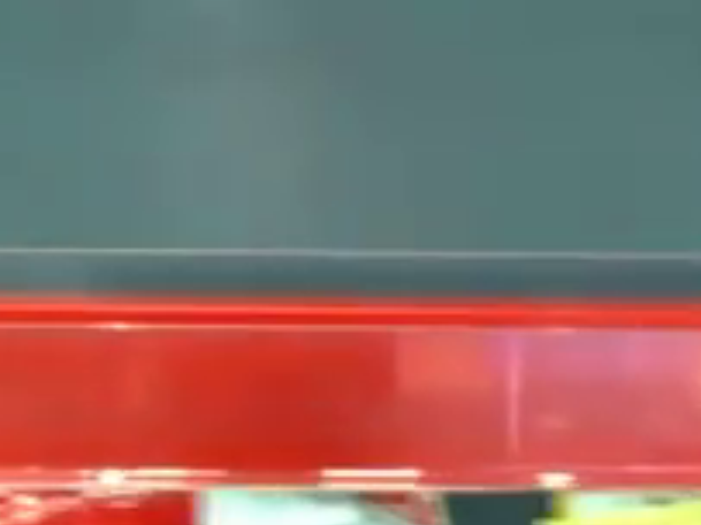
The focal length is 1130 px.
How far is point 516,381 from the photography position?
0.216m

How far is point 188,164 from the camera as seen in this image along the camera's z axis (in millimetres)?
229

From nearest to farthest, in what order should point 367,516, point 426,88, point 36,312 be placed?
point 36,312 → point 426,88 → point 367,516

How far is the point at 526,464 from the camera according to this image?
22.2cm

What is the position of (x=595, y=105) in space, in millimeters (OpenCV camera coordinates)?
(52, -33, 251)

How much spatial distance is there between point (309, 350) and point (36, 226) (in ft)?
0.187

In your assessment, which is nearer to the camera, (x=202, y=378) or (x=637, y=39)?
(x=202, y=378)

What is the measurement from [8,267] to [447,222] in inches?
3.29

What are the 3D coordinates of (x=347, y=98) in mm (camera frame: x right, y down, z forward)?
(-1, -35, 247)

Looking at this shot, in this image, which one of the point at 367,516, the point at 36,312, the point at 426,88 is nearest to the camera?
the point at 36,312

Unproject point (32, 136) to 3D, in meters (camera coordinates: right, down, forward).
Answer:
(-0.066, -0.026, 0.232)

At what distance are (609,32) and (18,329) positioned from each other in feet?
0.498

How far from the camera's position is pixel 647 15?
27.7 centimetres

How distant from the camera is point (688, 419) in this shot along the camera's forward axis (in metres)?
0.221

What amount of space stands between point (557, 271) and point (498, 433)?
0.108 ft

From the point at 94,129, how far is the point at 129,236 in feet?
0.112

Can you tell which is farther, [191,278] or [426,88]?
[426,88]

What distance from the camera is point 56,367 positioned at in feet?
0.679

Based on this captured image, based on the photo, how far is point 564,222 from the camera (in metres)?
0.224

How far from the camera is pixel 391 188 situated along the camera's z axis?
8.97 inches

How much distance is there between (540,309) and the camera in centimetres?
21.4

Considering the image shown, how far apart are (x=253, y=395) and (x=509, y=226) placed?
2.31 inches

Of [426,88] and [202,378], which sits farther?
[426,88]
